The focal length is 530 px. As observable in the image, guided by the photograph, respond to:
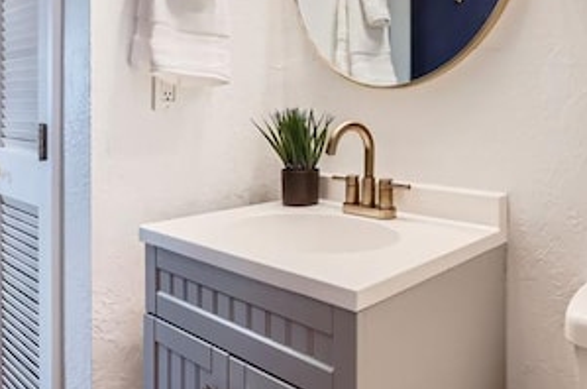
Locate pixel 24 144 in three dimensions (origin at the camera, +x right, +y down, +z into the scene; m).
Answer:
(-0.73, -0.16, 1.64)

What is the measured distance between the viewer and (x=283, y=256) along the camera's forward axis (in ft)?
3.14

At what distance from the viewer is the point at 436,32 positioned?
113 cm

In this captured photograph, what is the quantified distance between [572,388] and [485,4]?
79 centimetres

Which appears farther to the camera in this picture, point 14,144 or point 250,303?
point 14,144

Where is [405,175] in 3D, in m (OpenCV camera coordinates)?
(0.28, -0.05, 1.25)

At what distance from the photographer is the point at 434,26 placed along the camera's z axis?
1134mm

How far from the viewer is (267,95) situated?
1541mm

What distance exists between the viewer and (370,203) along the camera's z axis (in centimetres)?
126

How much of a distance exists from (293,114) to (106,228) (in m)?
0.50

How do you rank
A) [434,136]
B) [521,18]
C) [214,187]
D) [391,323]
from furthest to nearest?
[214,187] > [434,136] > [521,18] > [391,323]

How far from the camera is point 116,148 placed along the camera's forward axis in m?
1.29

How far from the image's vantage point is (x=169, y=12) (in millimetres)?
1241

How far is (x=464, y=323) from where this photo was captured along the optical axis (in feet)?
3.25

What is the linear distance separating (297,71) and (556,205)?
815mm

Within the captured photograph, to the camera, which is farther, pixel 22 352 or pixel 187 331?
pixel 22 352

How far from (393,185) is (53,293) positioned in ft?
2.81

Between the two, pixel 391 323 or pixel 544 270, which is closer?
pixel 391 323

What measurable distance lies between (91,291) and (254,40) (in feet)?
2.42

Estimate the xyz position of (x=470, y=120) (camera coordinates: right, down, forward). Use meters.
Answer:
(0.39, -0.16, 1.11)

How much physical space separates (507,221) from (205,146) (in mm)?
786

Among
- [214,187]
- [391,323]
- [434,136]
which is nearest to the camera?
[391,323]

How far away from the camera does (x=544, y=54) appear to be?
0.96m
